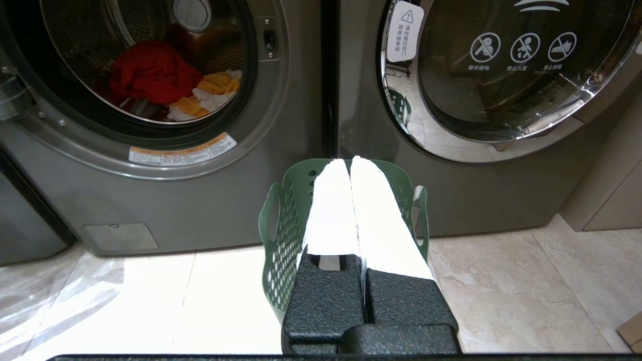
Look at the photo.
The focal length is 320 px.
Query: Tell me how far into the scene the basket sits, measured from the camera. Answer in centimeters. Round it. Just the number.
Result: 72
